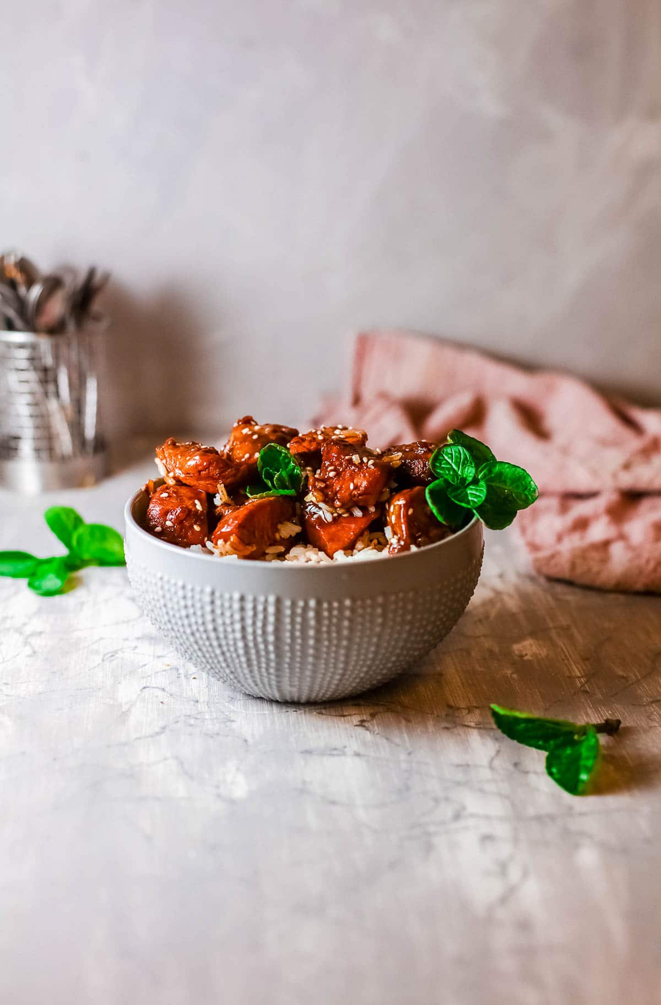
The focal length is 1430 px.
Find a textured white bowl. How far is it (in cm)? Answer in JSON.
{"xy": [302, 610], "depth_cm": 58.5}
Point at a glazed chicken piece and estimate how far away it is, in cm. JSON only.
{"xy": [197, 465], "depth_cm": 63.0}
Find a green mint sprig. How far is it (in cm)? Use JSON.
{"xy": [558, 744], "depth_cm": 59.4}
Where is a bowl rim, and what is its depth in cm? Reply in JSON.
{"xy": [280, 566], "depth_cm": 58.0}
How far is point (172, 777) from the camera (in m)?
0.595
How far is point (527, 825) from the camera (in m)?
0.568
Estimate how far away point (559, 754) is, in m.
0.591
